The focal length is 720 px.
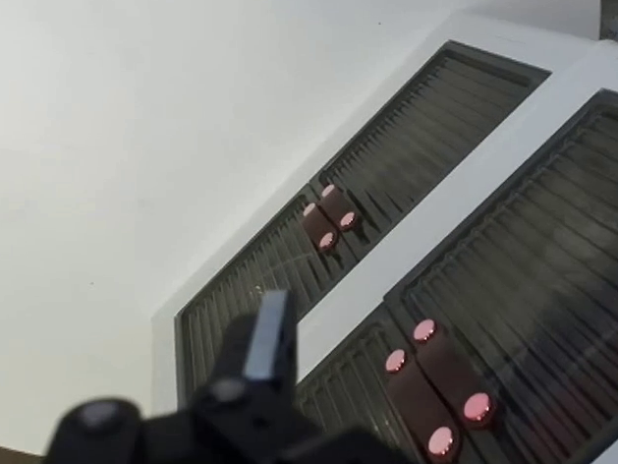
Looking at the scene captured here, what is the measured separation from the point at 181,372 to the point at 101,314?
0.476ft

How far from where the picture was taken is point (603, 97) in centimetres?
43.1

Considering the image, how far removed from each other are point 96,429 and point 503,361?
0.290m

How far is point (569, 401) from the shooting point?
0.314 m

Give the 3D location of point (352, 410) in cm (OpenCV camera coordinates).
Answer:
(2.6, 10.7, 42.9)

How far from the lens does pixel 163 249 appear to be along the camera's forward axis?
765mm

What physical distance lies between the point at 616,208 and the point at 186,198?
480mm

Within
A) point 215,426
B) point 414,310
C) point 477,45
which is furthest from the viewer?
point 477,45

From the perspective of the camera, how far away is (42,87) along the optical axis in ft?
2.234

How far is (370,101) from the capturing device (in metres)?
0.745

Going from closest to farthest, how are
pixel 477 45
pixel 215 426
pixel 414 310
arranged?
pixel 215 426, pixel 414 310, pixel 477 45

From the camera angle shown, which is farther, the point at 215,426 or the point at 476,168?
the point at 476,168

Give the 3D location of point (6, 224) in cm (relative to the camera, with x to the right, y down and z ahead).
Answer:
(-29.3, -0.7, 72.3)

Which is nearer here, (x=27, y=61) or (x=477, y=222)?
(x=477, y=222)

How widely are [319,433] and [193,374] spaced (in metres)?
0.577

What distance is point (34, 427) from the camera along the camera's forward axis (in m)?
0.808

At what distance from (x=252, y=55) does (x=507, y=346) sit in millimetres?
447

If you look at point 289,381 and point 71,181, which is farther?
point 71,181

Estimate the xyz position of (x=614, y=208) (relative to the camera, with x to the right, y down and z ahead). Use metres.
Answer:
(0.160, -0.012, 0.367)

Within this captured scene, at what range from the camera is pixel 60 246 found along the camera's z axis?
742 millimetres

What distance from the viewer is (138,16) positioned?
676mm

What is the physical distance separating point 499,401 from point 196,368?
14.90 inches

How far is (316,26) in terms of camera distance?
2.367ft
